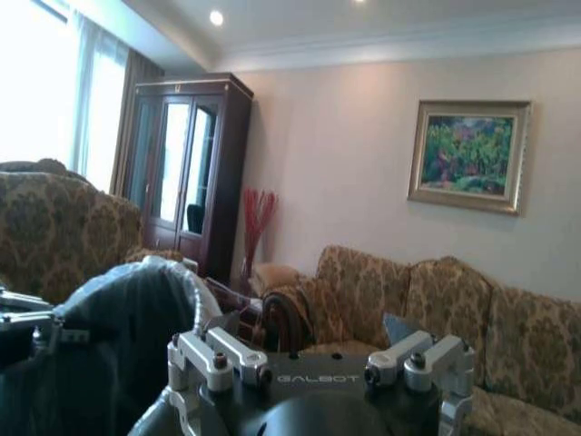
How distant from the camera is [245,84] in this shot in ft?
11.420

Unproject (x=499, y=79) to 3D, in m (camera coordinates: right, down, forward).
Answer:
(1.636, -0.845, 2.303)

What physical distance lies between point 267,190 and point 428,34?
6.096 feet

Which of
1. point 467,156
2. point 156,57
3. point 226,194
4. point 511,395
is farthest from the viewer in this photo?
point 156,57

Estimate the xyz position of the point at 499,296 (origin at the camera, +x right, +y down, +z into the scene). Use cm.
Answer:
(139.2, 37.2, 196.0)

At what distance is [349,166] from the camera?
2.805 metres

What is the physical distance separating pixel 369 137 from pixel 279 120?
1014mm

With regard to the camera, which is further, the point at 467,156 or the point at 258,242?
the point at 258,242

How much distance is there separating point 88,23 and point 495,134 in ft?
14.046

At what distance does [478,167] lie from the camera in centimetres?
230.6

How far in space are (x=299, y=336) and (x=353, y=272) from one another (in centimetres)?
69.0

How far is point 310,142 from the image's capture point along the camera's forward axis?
9.894 ft

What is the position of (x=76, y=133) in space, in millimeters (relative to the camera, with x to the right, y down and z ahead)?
(-2493, -769, 3398)

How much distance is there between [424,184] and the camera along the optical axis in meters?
2.484

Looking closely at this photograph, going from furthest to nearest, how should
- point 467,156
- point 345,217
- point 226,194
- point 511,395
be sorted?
point 226,194 → point 345,217 → point 467,156 → point 511,395

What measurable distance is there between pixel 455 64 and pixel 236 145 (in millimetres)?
2156

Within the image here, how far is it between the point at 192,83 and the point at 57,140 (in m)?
1.624

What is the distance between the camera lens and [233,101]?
3.116 metres

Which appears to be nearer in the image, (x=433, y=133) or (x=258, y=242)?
(x=433, y=133)

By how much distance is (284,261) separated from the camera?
9.917 ft

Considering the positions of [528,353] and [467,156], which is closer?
[528,353]

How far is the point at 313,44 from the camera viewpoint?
10.047 feet

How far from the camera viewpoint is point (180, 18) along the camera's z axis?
127.57 inches
